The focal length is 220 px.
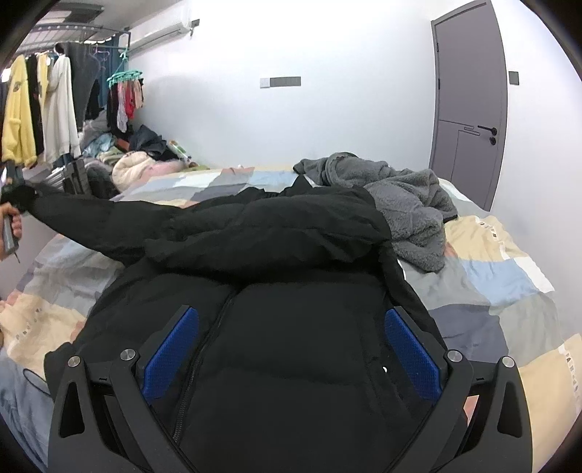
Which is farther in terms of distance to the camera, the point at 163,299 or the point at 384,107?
the point at 384,107

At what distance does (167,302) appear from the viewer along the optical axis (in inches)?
10.39

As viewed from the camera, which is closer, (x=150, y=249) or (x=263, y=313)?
(x=263, y=313)

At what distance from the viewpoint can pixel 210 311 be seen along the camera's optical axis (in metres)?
0.260

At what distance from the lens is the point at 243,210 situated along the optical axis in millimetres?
369

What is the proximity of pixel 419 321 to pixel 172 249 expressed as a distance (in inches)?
14.89

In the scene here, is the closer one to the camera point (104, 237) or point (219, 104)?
point (104, 237)

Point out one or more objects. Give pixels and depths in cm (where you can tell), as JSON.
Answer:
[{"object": "patchwork bed", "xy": [509, 276]}, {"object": "grey door", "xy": [469, 102]}, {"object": "black puffer jacket", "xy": [291, 254], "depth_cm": 31.0}, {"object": "grey fleece garment", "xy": [407, 203], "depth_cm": 44.8}]

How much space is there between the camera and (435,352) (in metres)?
0.065

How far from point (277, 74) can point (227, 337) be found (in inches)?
75.78

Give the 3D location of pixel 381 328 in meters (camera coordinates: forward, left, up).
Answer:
(0.246, -0.116, -0.107)

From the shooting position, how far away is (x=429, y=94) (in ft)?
4.466

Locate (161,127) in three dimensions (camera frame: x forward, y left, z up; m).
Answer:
(1.704, 1.237, 1.116)

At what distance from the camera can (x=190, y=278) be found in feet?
1.052

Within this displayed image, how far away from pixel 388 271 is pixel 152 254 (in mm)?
385

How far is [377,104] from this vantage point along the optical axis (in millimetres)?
1510

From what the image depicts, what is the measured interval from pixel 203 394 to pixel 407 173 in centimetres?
71.9

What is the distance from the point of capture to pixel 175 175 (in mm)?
1015
